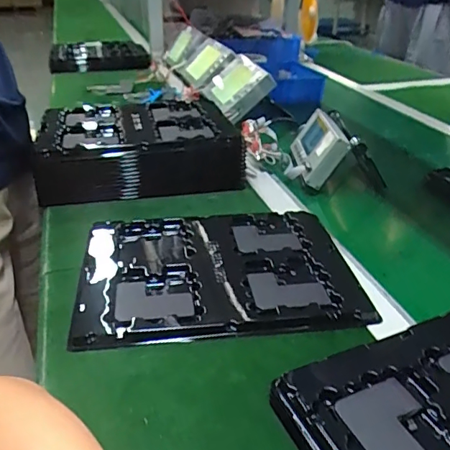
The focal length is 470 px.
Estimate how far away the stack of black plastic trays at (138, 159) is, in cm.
78.6
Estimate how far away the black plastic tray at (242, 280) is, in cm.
53.8
